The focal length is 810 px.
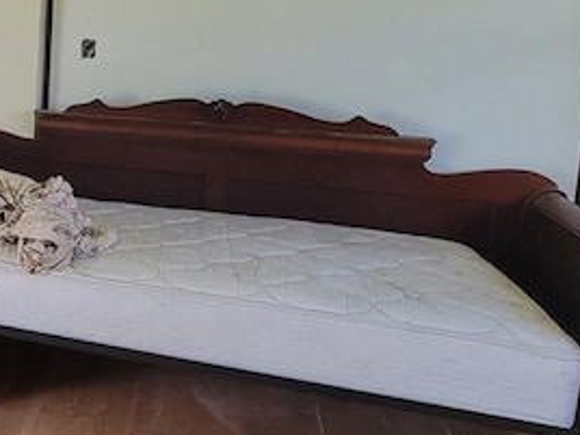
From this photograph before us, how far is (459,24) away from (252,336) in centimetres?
153

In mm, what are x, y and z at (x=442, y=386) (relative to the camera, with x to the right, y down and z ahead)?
(392, 446, 2303)

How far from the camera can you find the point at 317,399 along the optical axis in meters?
2.98

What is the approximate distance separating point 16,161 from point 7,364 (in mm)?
826

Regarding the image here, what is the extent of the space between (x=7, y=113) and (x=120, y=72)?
51 cm

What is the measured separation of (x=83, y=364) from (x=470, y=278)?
4.59ft

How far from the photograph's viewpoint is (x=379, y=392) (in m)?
2.34

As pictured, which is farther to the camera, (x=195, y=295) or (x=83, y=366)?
(x=83, y=366)

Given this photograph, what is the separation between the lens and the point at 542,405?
2.27 metres

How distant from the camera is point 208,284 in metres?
2.36

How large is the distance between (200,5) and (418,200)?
3.68 feet

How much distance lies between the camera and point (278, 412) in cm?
283

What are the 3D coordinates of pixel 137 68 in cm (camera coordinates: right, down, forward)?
(-62, -61, 323)

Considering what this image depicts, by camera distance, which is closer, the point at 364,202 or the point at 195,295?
the point at 195,295

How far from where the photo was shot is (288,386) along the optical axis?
2.37 meters

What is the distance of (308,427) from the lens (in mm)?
2765

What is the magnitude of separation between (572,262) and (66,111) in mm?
1891

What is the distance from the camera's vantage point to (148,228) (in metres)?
2.77

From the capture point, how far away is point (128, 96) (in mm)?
3248

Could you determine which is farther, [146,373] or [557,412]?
[146,373]

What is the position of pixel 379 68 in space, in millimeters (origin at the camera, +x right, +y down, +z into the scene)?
(333, -574, 3200)
